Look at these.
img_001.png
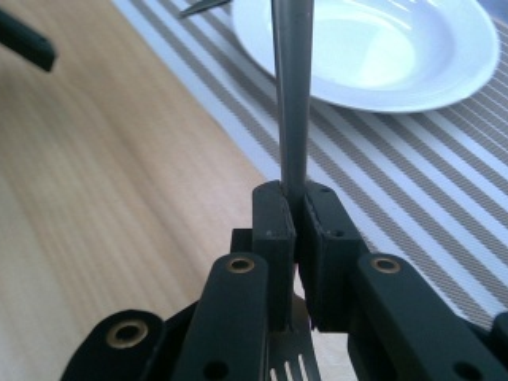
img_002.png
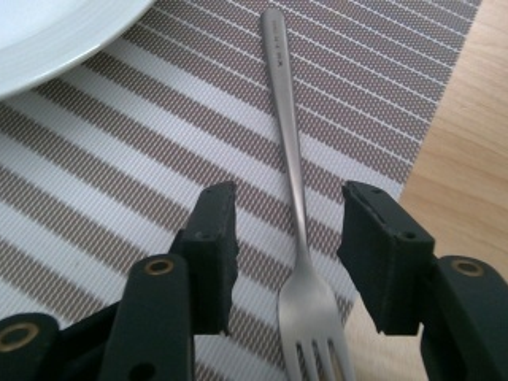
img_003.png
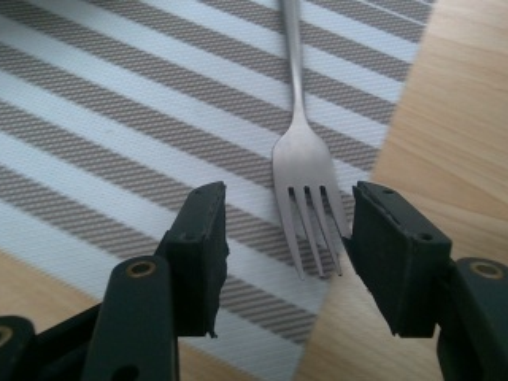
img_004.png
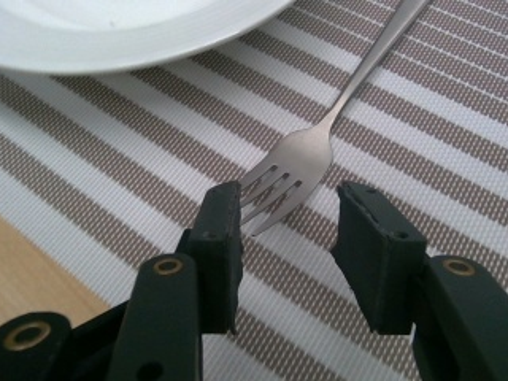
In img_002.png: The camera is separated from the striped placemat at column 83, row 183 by 0.143 m.
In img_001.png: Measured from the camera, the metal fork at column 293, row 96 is 0.073 m away.
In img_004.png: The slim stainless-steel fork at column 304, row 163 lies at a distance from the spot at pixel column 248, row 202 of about 0.028 m.
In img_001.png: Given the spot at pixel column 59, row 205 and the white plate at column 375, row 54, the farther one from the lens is the white plate at column 375, row 54.
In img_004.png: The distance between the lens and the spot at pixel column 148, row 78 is 0.165 m.
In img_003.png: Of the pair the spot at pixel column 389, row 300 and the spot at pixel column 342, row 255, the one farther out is the spot at pixel column 342, row 255.
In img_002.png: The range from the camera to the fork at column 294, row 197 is 0.144 m.
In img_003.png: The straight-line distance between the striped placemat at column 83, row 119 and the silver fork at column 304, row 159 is 0.089 m.
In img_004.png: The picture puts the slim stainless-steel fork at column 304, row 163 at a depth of 0.141 m.
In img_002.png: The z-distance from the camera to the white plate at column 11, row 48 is 0.130 m.
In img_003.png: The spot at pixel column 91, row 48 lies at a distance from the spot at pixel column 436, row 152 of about 0.151 m.
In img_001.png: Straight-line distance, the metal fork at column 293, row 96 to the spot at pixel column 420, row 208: 0.186 m.
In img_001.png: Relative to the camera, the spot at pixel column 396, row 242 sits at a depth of 0.213 m.
